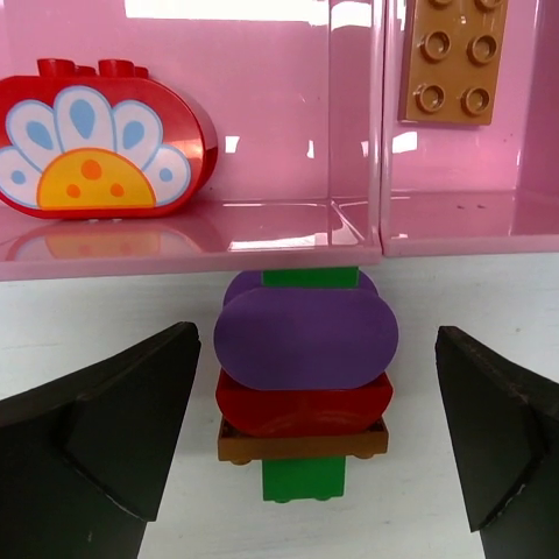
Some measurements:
Using screen coordinates where y increases downward, is the dy needed to move a cursor from the purple oval lego at [284, 338] to the green brick at [308, 478] positive or negative?

Positive

Treating the image as a 2D array with row 0 at the bottom, is the purple oval lego at [284, 338] in a lower-numbered row than the green brick at [308, 478]?

No

